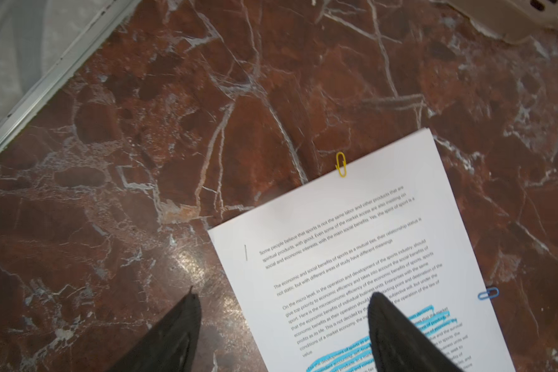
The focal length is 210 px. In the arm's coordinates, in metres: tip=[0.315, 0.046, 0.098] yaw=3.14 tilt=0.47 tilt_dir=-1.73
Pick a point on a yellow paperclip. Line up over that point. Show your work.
Yellow paperclip: at (338, 152)
Spot straight below the gripper: (274, 246)
Offset right in the picture ≈ 0.056 m
Offset up in the picture ≈ 0.076 m
Picture right, in the arm's axes = (cos(yaw), sin(yaw)) = (cos(3.14), sin(3.14)) = (-1.000, 0.002)
Picture up, in the arm's axes = (-sin(yaw), cos(yaw)) = (-0.002, -1.000)
Move = offset right × picture right + offset up × picture up = 0.056 × (-1.000, 0.002) + 0.076 × (-0.002, -1.000) = (-0.056, -0.076) m
Target = tip + move = (0.315, 0.046) + (-0.056, -0.076) = (0.259, -0.030) m
Distance to move = √((-0.056)² + (-0.076)²) = 0.094 m
Already lined up (within 0.02 m)? 0.094 ≥ 0.02, so no
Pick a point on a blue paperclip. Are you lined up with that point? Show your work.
Blue paperclip: at (485, 295)
Spot straight below the gripper: (274, 246)
Offset right in the picture ≈ 0.197 m
Offset up in the picture ≈ -0.049 m
Picture right, in the arm's axes = (cos(yaw), sin(yaw)) = (cos(3.14), sin(3.14)) = (-1.000, 0.002)
Picture up, in the arm's axes = (-sin(yaw), cos(yaw)) = (-0.002, -1.000)
Move = offset right × picture right + offset up × picture up = 0.197 × (-1.000, 0.002) + (-0.049) × (-0.002, -1.000) = (-0.197, 0.049) m
Target = tip + move = (0.315, 0.046) + (-0.197, 0.049) = (0.118, 0.095) m
Distance to move = √((-0.197)² + 0.049²) = 0.203 m
Lined up (within 0.02 m)? 0.203 ≥ 0.02, so no
